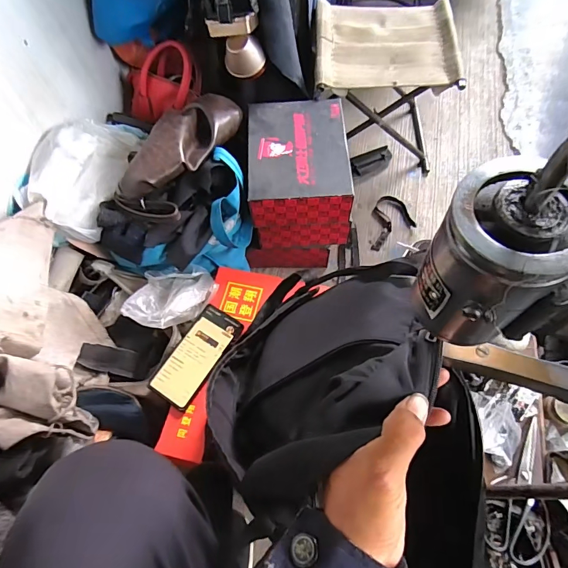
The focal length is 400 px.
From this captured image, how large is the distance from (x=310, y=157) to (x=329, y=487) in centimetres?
50.2

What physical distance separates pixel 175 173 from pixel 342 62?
363 mm

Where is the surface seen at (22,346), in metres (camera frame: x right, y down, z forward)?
(-0.339, 0.081, 0.519)

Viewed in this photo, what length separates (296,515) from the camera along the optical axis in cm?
26.9

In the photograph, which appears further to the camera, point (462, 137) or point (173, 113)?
point (462, 137)

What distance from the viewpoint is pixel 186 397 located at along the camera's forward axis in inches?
23.01

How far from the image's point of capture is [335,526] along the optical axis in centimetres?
25.3

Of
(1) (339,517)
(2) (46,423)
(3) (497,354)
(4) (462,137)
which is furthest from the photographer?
(4) (462,137)

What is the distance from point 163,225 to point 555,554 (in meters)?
0.748

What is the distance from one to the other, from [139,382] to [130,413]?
0.046 m

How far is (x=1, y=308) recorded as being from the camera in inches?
20.64

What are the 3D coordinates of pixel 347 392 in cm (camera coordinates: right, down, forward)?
(4.5, 7.6, 28.2)

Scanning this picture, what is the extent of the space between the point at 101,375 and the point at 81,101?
48.6 centimetres

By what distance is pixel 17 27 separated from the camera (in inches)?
22.62

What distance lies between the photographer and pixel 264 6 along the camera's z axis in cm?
60.0

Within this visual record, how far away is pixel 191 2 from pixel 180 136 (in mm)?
269

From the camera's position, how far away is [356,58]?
702 millimetres

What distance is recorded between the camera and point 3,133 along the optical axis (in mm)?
583

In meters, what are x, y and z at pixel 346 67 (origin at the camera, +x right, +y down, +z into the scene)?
(0.109, -0.377, 0.695)

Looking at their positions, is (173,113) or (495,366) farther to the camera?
(173,113)

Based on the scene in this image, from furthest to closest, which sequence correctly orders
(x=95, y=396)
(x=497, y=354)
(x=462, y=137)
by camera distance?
(x=462, y=137), (x=95, y=396), (x=497, y=354)

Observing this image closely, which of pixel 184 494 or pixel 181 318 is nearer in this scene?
pixel 184 494

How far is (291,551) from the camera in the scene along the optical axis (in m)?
0.257
